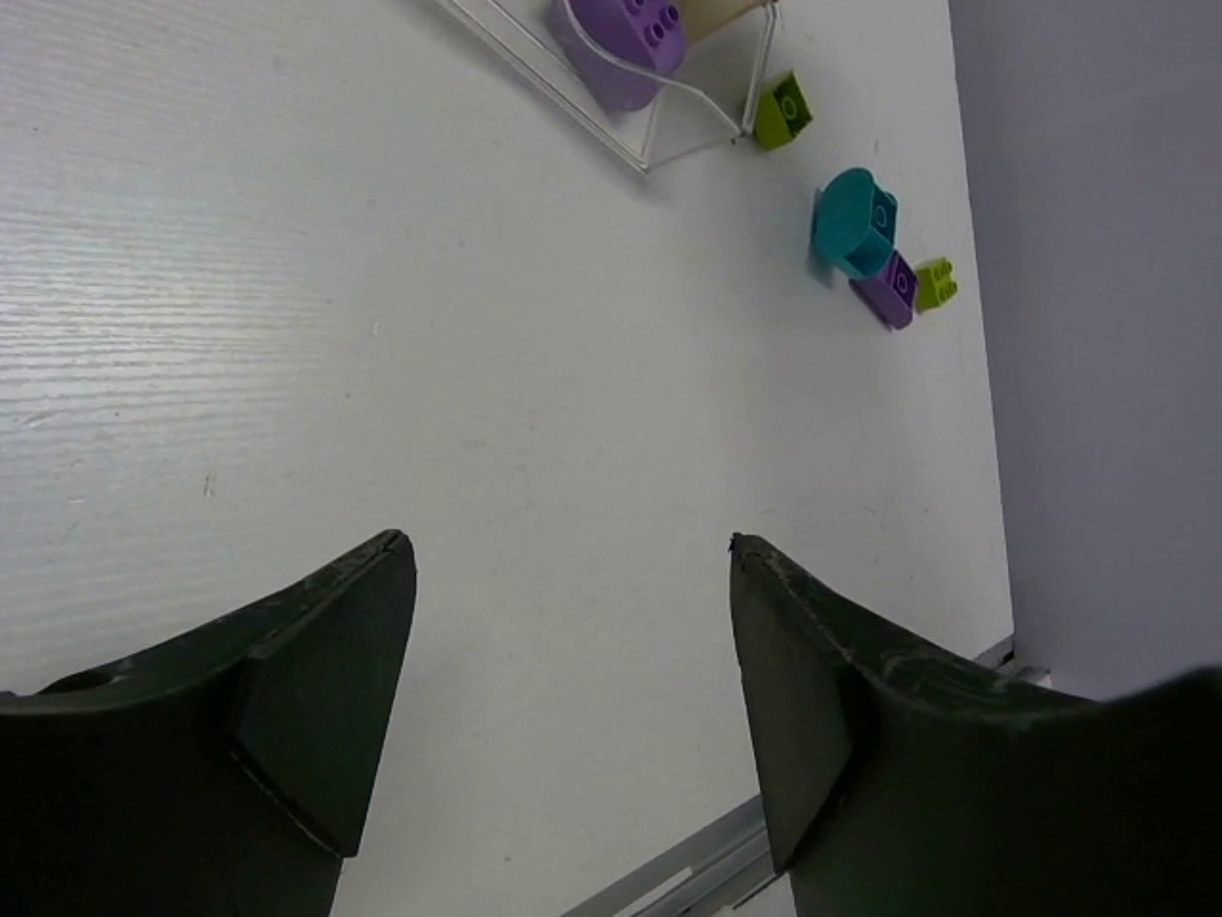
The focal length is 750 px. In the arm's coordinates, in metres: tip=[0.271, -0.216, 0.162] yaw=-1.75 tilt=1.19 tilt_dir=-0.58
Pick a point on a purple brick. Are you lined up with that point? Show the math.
Purple brick: pixel (888, 291)
Where the gripper would land if lowered straight down: (285, 557)
Gap right in the picture ≈ 0.383 m
Gap up in the picture ≈ 0.185 m
Picture right, in the arm's axes = (cos(yaw), sin(yaw)) = (cos(-1.75), sin(-1.75)) = (-0.178, -0.984)
Picture up, in the arm's axes = (-sin(yaw), cos(yaw)) = (0.984, -0.178)
Move = gap right * picture right + gap up * picture up = 0.383 * (-0.178, -0.984) + 0.185 * (0.984, -0.178) = (0.114, -0.410) m
Goal = tip + move = (0.271, -0.216) + (0.114, -0.410) = (0.385, -0.626) m
Distance to move = sqrt(0.114^2 + (-0.410)^2) = 0.426 m
Lined up (within 0.02 m)? 0.426 >= 0.02, so no
